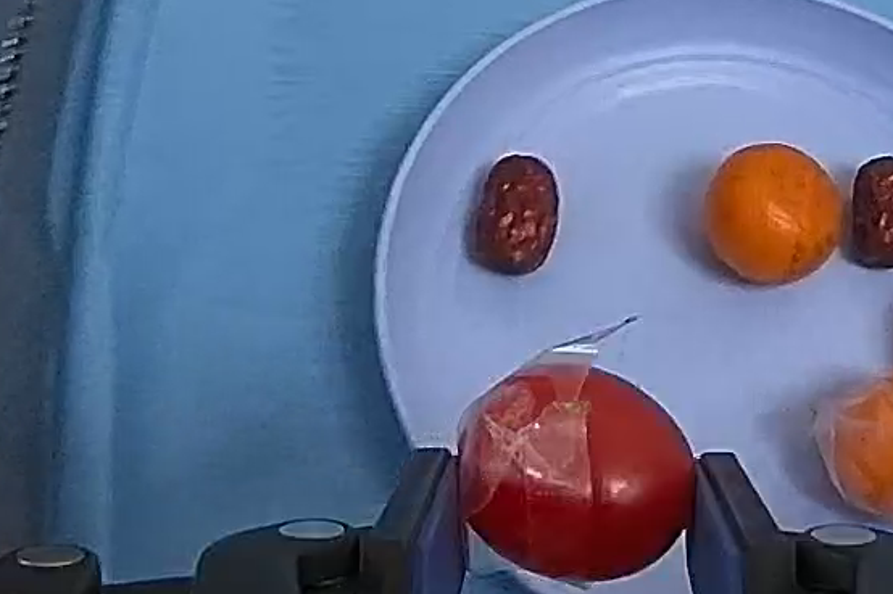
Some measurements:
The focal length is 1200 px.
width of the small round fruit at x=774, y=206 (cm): 3.8
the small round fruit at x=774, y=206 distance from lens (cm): 31.1
